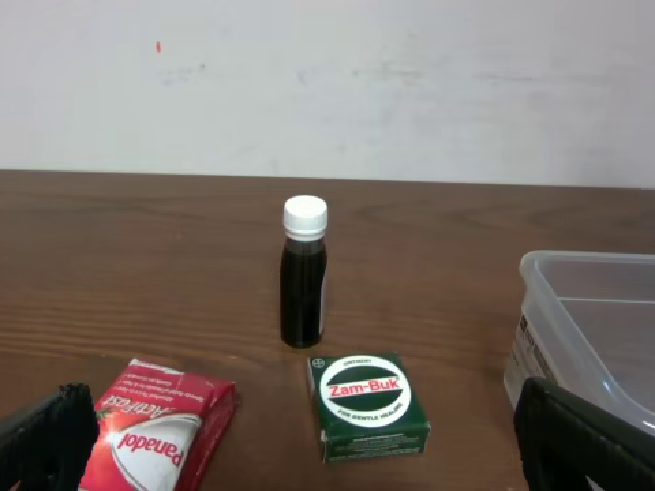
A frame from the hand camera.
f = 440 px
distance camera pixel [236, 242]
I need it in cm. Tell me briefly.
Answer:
Pixel [236, 242] sits 47 cm from the camera.
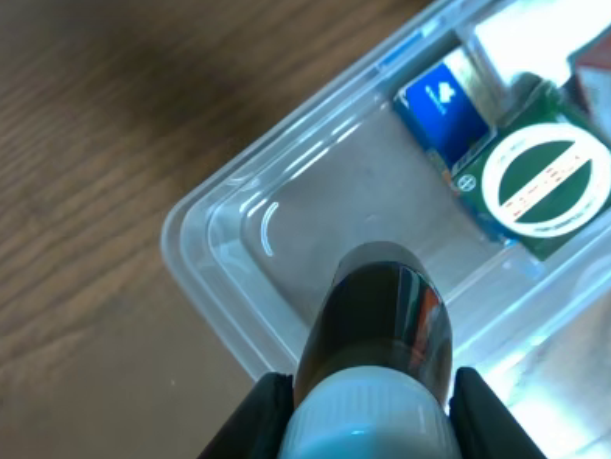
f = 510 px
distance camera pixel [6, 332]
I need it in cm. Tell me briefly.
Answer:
Pixel [6, 332] sits 31 cm from the camera.
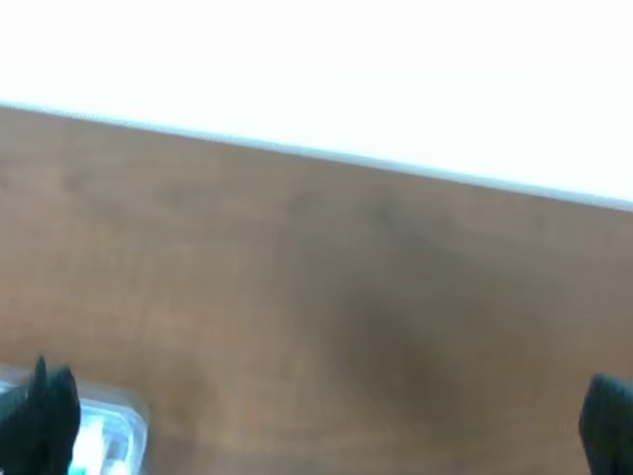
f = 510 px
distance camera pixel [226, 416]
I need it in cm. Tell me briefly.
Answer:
Pixel [226, 416] sits 41 cm from the camera.
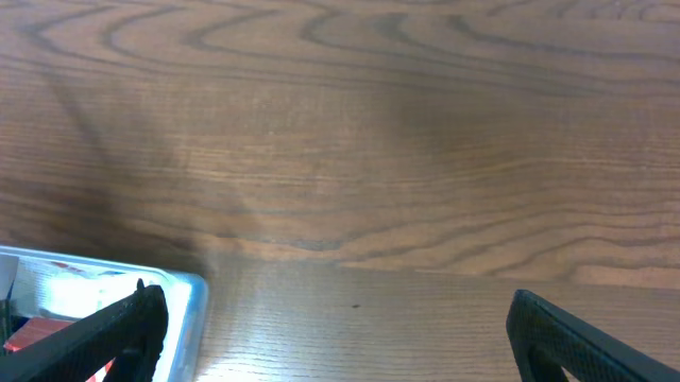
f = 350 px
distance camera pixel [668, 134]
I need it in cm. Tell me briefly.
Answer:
Pixel [668, 134] sits 34 cm from the camera.
